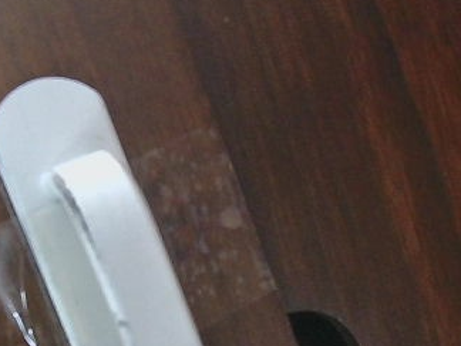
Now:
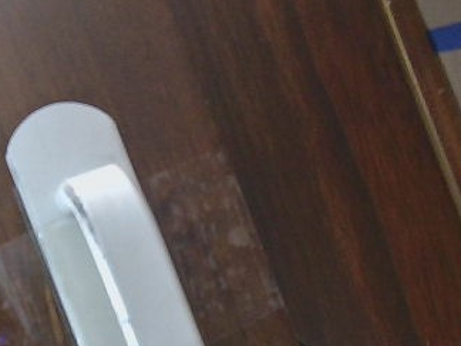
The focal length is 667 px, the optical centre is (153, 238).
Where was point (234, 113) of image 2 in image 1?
[261, 34]
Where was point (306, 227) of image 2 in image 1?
[351, 180]
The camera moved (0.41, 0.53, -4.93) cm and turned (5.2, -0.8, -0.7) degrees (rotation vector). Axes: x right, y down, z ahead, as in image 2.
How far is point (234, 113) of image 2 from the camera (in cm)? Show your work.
Match in image 1: (261, 34)
Lens distortion: small
Without the rotation = (261, 34) rotated by (-5.2, 0.8, 0.7) degrees = (270, 100)
Disparity in x = 270 − 234 = 36 px
Pixels from centre = 270 − 153 = 117 px
Depth = (focal length × move right − pixels from centre × move ahead) / disparity = (667 × 0.41 − 117 × (-4.93)) / 36 = (273.47 − (-576.81)) / 36 = 850.28 / 36 = 23.6 cm
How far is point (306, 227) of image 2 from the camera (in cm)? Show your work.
Match in image 1: (351, 180)
Lens distortion: small
Without the rotation = (351, 180) rotated by (-5.2, 0.8, 0.7) degrees = (361, 243)
Disparity in x = 361 − 306 = 55 px
Pixels from centre = 361 − 153 = 208 px
Depth = (focal length × move right − pixels from centre × move ahead) / disparity = (667 × 0.41 − 208 × (-4.93)) / 55 = (273.47 − (-1025.44)) / 55 = 1298.91 / 55 = 23.6 cm
